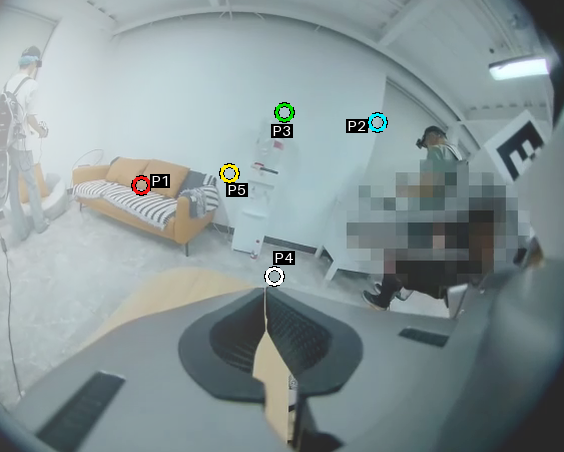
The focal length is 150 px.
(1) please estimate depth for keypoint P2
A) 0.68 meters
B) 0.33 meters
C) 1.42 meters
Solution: C)
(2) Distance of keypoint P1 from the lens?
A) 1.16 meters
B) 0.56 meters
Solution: A)
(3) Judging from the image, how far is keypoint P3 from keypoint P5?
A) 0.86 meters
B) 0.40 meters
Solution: A)
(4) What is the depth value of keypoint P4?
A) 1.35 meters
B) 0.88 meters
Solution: A)
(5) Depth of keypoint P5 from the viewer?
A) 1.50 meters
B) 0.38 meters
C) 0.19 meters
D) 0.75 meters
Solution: A)
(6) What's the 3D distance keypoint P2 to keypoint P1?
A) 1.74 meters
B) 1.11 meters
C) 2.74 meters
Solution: C)
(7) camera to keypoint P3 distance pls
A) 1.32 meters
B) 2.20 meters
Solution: A)
